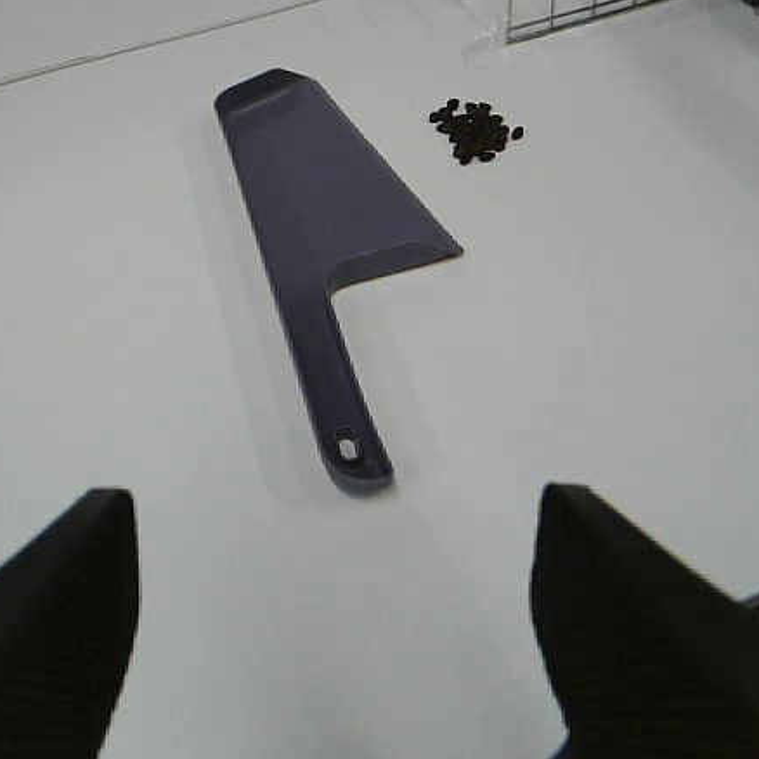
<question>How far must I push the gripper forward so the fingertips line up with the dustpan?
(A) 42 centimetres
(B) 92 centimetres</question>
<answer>(A) 42 centimetres</answer>
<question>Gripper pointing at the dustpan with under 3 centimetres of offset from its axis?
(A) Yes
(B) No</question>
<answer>(B) No</answer>
